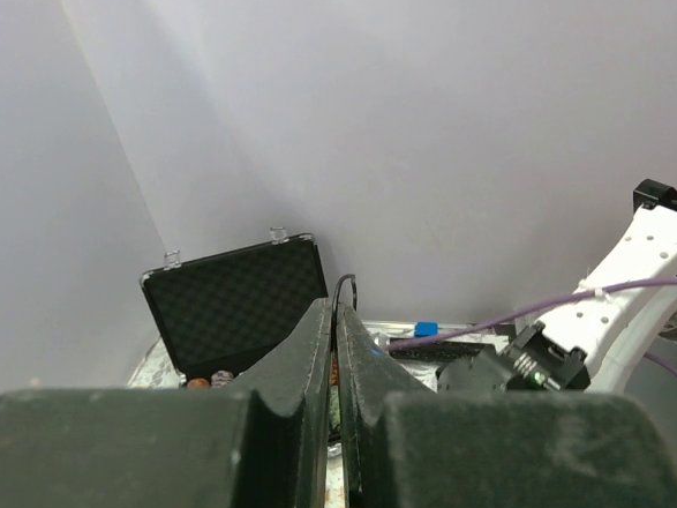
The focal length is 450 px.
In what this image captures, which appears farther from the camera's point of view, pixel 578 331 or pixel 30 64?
pixel 30 64

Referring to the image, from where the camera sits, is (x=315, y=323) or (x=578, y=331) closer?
(x=315, y=323)

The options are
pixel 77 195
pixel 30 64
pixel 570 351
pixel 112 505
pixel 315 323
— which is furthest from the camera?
pixel 77 195

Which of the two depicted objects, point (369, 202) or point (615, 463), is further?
point (369, 202)

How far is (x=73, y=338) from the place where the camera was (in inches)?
29.10

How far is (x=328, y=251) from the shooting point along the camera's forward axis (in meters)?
0.880

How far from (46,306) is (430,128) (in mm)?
650

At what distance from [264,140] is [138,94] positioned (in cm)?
23.2

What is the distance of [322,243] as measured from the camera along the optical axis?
2.858ft

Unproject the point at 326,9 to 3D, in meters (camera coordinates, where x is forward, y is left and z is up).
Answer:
(0.631, 0.016, 0.340)

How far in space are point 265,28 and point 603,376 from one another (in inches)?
25.45

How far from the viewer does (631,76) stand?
59.6 centimetres

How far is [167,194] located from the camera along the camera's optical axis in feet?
2.917

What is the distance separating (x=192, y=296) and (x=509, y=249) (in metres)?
0.555

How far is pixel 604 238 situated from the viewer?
741 mm

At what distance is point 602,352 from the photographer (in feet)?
1.397

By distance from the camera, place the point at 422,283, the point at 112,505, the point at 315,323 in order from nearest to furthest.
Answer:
the point at 112,505
the point at 315,323
the point at 422,283

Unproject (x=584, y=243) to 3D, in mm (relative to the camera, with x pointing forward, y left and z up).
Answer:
(755, -413, 18)

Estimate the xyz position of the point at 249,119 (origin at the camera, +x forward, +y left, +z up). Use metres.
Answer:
(0.754, 0.148, 0.224)

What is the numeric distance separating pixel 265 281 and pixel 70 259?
31.8cm

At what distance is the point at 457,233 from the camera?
0.796m

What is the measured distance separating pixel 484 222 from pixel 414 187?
135mm

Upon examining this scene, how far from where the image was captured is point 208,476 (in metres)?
0.033
